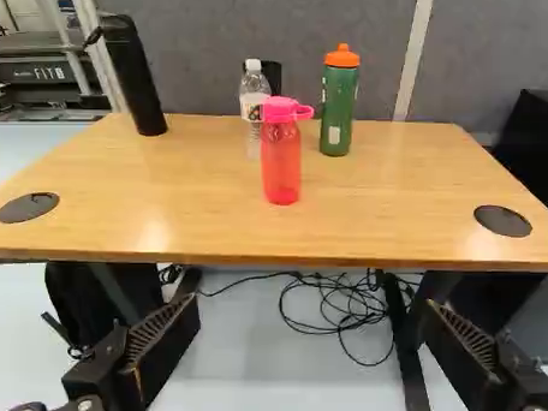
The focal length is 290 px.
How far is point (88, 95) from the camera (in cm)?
248.9
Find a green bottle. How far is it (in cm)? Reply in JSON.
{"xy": [339, 109], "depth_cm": 60.9}
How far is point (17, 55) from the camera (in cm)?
240.0
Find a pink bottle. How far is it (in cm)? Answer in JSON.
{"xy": [281, 162], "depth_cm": 47.0}
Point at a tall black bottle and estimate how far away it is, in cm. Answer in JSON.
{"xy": [132, 73], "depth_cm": 64.3}
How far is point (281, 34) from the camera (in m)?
0.766
